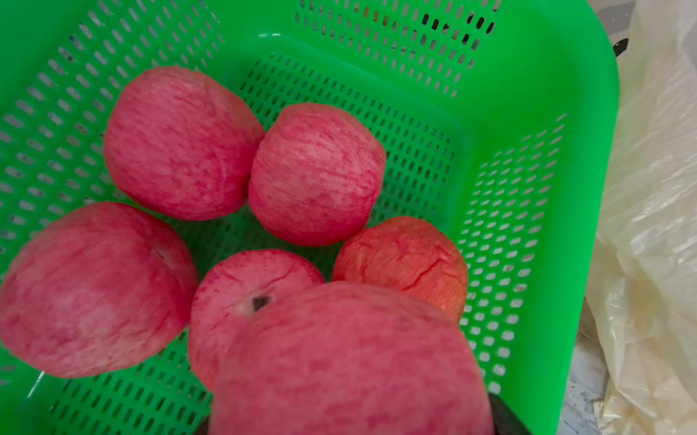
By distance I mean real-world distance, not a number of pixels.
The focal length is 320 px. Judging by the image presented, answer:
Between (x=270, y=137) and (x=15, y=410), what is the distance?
19.5cm

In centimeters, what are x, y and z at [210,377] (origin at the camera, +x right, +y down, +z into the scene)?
(-5.8, 6.4, 13.5)

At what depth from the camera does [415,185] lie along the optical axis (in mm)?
232

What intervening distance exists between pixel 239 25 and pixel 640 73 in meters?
0.25

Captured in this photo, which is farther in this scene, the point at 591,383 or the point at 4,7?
the point at 591,383

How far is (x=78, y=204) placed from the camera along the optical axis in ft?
0.59

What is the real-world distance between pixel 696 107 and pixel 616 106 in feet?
0.10

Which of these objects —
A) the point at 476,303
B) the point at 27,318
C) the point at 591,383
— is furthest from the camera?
the point at 591,383

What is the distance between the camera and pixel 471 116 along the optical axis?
235 millimetres

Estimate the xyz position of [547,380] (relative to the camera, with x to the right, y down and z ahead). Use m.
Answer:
(0.077, 0.059, 0.117)

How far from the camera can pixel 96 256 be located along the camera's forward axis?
13.9 cm

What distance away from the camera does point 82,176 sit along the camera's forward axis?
0.18m

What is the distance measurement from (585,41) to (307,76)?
0.18m

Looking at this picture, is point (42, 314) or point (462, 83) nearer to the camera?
point (42, 314)

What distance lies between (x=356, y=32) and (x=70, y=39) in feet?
0.52

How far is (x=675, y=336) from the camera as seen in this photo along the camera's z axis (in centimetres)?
13.9

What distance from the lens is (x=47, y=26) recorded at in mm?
144

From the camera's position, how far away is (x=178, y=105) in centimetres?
15.1

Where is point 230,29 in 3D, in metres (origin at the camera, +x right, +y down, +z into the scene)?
(-0.082, -0.123, 0.233)

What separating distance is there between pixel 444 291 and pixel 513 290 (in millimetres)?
34

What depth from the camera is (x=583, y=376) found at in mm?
212

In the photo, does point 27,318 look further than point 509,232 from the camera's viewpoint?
No

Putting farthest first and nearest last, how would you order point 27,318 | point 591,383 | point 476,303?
point 591,383 → point 476,303 → point 27,318
